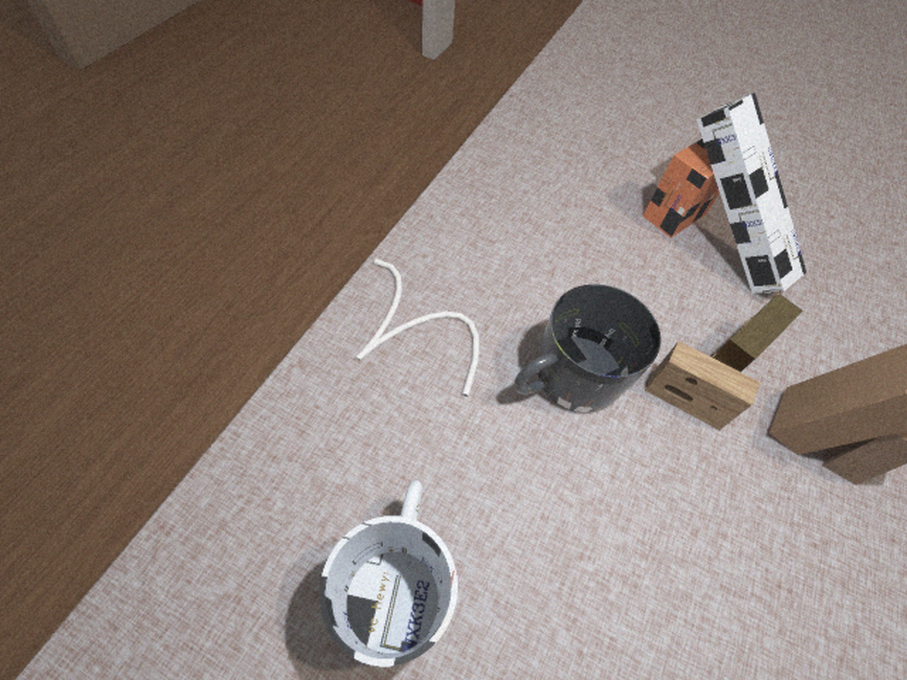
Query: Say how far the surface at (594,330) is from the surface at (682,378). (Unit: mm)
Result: 95
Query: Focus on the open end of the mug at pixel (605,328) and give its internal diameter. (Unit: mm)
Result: 93
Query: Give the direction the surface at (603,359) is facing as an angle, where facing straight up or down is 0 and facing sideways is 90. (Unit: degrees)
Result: 1
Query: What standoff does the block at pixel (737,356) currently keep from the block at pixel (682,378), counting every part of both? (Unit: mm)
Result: 20
